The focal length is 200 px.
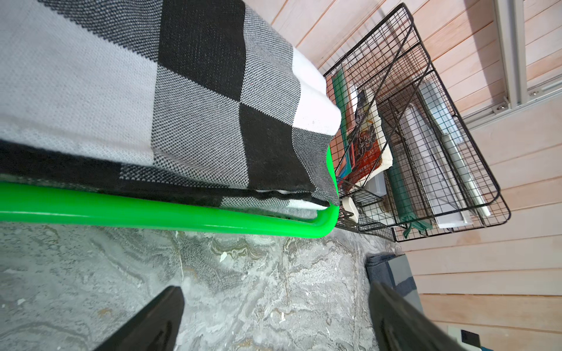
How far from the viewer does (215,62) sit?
190mm

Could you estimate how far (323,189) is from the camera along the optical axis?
229 millimetres

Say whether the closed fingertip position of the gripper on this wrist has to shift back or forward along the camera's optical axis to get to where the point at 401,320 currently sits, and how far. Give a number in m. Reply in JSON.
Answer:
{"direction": "back", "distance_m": 0.025}

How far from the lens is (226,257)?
0.807 feet

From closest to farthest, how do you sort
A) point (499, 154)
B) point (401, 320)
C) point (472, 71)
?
point (401, 320), point (472, 71), point (499, 154)

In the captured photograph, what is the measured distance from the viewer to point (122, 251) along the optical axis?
0.184 metres

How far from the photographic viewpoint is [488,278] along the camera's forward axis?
0.529m

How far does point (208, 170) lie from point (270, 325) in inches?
8.45

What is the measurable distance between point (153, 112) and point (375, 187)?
0.398 metres

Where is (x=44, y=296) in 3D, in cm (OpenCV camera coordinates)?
(-17.5, 8.3, 14.8)

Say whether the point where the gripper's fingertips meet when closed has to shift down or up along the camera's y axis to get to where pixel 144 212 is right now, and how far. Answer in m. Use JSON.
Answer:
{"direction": "up", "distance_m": 0.030}

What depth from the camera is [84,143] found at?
0.351 ft

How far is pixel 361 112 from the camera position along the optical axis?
0.440 m

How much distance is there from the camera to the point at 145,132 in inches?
5.30

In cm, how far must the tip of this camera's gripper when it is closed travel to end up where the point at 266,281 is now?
19.4

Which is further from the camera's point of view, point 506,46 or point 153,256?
point 506,46

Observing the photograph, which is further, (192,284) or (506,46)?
(506,46)

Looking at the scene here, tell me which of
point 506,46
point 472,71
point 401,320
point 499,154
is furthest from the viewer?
point 499,154

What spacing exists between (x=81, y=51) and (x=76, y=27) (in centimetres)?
1.7

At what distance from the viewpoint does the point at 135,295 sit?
18.0 cm

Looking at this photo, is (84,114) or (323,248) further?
(323,248)

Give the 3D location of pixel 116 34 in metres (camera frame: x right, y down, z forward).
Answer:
(-0.115, -0.097, 0.142)

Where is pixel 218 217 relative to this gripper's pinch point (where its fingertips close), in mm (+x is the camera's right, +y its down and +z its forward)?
(-46, -22, 61)

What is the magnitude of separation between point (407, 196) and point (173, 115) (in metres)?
0.446

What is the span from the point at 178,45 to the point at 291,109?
0.131 metres

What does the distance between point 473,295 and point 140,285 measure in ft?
2.598

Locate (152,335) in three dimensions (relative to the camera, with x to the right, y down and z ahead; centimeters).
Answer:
(-4.3, 5.1, 6.9)
